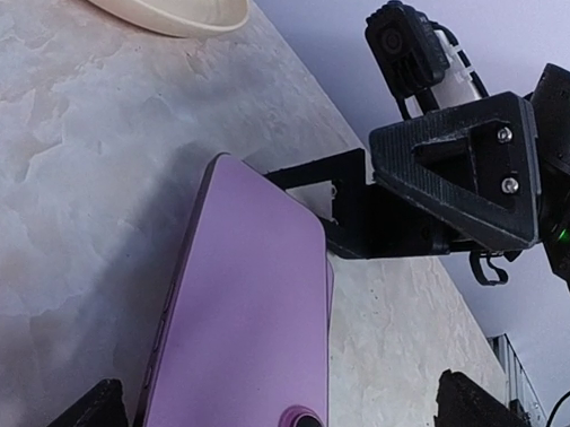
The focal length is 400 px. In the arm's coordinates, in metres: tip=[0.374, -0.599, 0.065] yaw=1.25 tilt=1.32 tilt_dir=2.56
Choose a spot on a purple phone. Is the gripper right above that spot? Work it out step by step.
Purple phone: pixel (234, 403)
Spot straight below the gripper: (229, 414)
Offset right in the image ≈ 0.002 m
Offset up in the image ≈ 0.004 m
Image right, in the arm's axes = (cos(yaw), sin(yaw)) = (cos(1.25), sin(1.25)) = (0.315, 0.949)
Image up, in the arm's axes = (-sin(yaw), cos(yaw)) = (-0.949, 0.315)
Move = offset right × image right + offset up × image up = 0.002 × (0.315, 0.949) + 0.004 × (-0.949, 0.315) = (-0.003, 0.003) m
New position = tip + move = (0.374, -0.599) + (-0.003, 0.003) = (0.371, -0.596) m
Distance to move = √((-0.003)² + 0.003²) = 0.004 m
Lined up (within 0.02 m)? 0.004 < 0.02, so yes
